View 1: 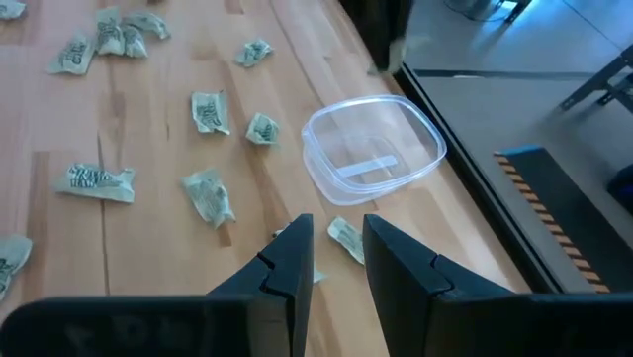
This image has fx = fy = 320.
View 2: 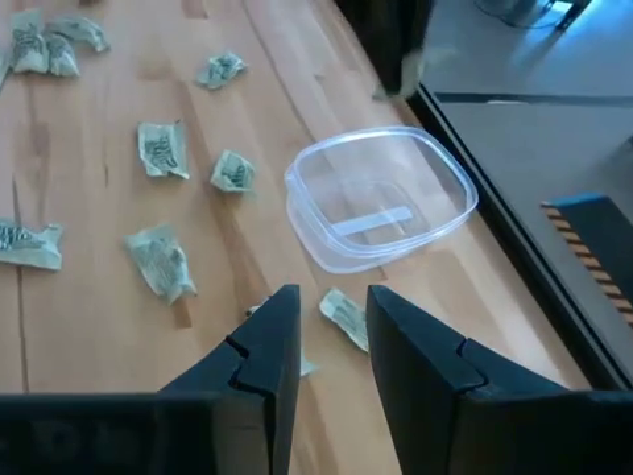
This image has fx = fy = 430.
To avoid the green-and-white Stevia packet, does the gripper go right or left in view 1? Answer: Right.
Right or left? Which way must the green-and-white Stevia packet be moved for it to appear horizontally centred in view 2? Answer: Right.
